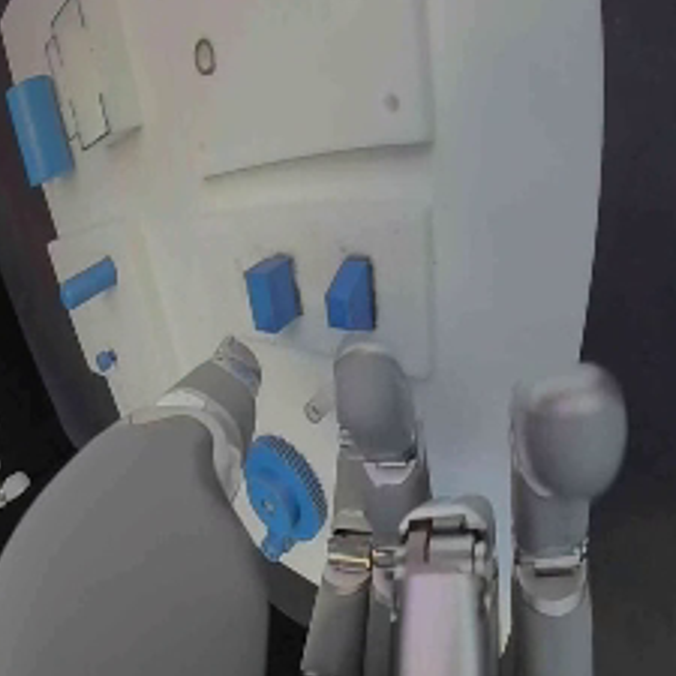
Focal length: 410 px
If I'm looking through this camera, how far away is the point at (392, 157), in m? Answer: 0.137
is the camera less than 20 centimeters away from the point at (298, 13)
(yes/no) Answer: Yes.
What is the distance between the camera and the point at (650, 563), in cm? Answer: 12.7
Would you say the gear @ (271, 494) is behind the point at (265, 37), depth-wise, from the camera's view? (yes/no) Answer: Yes.
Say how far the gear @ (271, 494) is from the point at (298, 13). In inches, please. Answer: 7.3
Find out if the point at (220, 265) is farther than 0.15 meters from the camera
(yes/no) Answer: Yes.
